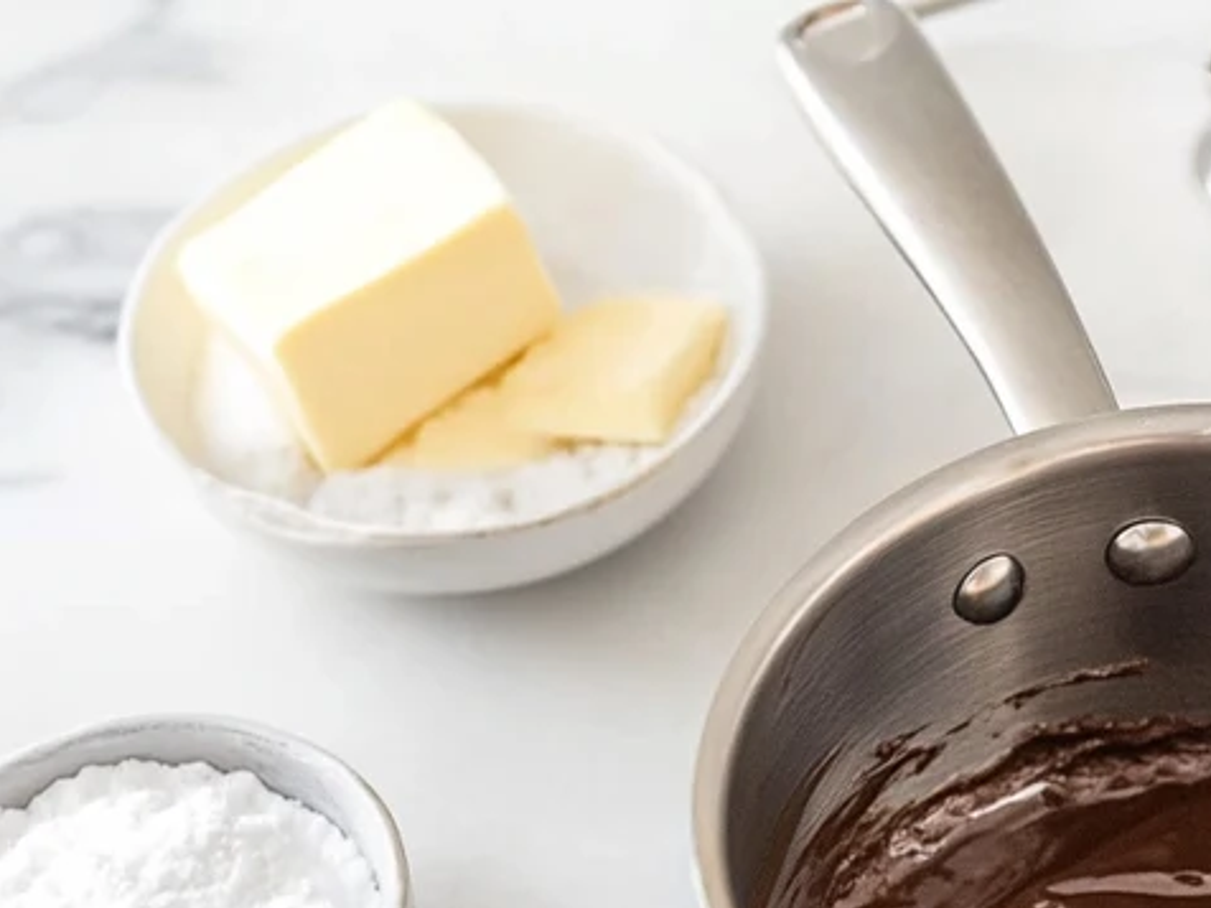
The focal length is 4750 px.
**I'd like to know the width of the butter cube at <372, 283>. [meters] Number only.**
0.050

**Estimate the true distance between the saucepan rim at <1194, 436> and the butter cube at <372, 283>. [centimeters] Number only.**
16.0

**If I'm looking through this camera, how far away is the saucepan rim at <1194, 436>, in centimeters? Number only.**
76.7

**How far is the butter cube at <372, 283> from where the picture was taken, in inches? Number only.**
32.7

